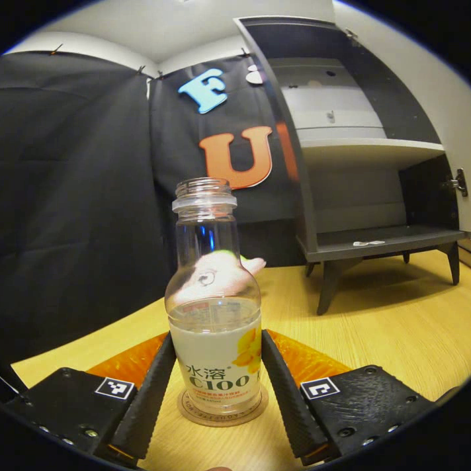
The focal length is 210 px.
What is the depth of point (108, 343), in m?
0.31
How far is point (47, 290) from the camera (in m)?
0.50
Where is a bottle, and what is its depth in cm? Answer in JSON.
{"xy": [213, 296], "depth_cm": 10.9}
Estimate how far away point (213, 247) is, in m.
0.12
